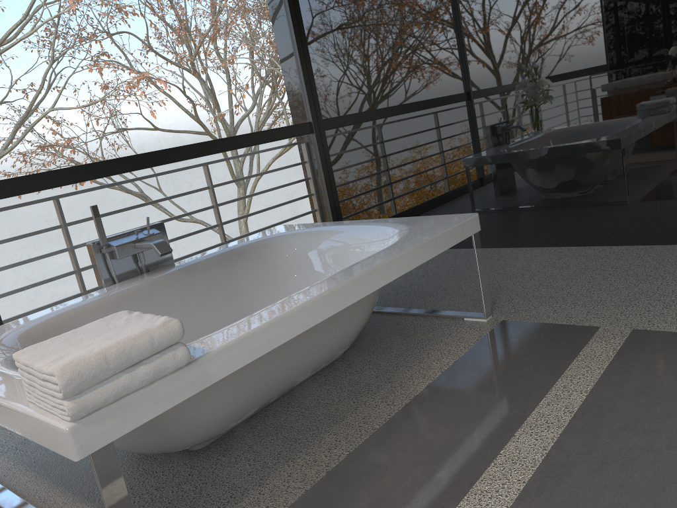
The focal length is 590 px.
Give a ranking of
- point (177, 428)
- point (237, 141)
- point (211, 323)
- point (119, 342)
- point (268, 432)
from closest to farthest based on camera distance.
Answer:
1. point (119, 342)
2. point (177, 428)
3. point (268, 432)
4. point (211, 323)
5. point (237, 141)

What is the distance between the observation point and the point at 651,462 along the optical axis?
5.06 feet

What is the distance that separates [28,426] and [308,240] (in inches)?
73.6

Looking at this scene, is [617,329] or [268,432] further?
[617,329]

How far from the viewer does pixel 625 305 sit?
258cm

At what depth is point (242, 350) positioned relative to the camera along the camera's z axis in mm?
1629

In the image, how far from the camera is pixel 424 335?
2721mm

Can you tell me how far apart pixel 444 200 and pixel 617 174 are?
1.15 m

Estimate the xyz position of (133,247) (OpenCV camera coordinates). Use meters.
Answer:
(-0.98, 0.00, 2.81)

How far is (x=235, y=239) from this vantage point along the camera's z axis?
279 inches

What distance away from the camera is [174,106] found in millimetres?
5361

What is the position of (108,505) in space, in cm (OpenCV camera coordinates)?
(-52, 58, 133)

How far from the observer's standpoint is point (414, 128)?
412 cm

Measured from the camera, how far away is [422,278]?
11.9 feet

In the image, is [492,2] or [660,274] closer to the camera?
[660,274]

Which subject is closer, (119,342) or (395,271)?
(119,342)

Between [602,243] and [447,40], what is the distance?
5.25 feet

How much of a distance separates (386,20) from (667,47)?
1770 mm

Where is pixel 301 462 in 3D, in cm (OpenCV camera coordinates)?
(-12, 69, 188)

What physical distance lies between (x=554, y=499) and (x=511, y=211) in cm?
258

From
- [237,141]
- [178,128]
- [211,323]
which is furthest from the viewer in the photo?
[178,128]

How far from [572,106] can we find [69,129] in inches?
145

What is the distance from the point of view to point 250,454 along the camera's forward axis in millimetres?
1993
